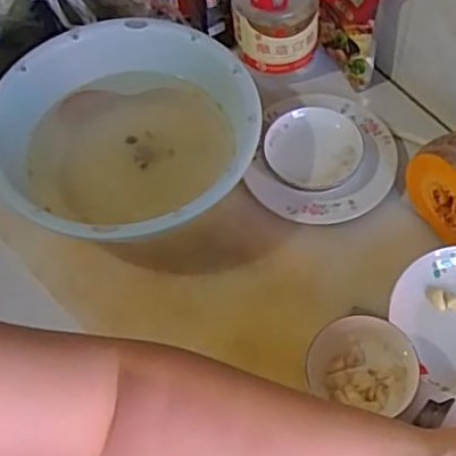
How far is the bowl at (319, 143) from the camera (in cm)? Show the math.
Edges: (262, 148), (364, 148)
Physical size ≈ 13.3 cm
Apparent size = 364 - 262 = 102 px
Focal length ≈ 670 px
Depth = focal length * physical size / apparent size = 670 * 13.3 / 102 = 87.4 cm
